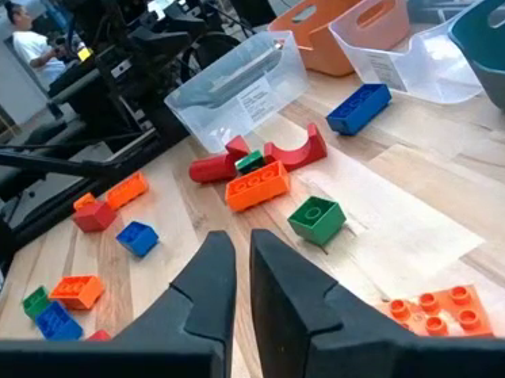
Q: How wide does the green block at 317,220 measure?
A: 3.8 centimetres.
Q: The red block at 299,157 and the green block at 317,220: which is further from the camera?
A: The red block.
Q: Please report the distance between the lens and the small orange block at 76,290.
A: 46.0 centimetres.
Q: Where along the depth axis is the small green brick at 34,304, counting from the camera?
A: 47.8 centimetres.
